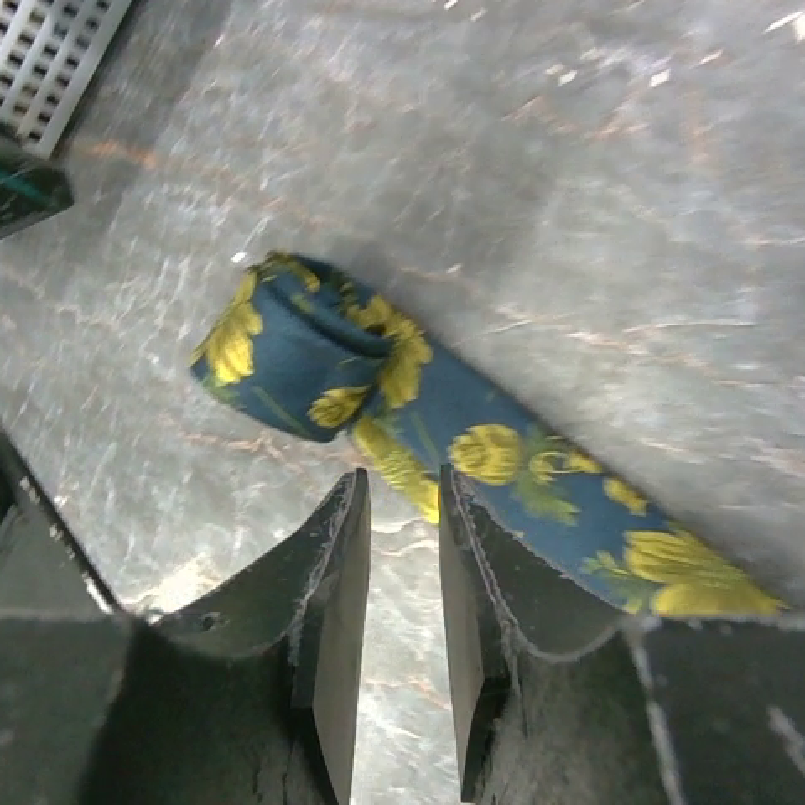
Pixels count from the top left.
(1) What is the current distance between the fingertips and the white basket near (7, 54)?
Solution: 303 mm
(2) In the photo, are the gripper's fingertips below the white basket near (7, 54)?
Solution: yes
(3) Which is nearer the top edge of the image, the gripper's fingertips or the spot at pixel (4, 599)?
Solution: the gripper's fingertips
